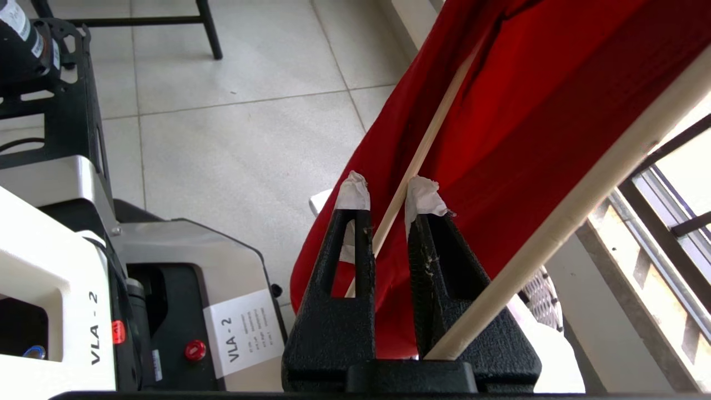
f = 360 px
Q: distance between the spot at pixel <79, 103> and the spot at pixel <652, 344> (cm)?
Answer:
94.1 cm
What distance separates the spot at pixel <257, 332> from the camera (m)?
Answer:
0.529 m
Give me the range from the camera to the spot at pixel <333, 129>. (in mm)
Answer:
1080 mm
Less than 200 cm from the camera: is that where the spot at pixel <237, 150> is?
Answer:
yes
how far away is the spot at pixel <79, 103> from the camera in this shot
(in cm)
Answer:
41.1 cm
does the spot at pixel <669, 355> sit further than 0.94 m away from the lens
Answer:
no
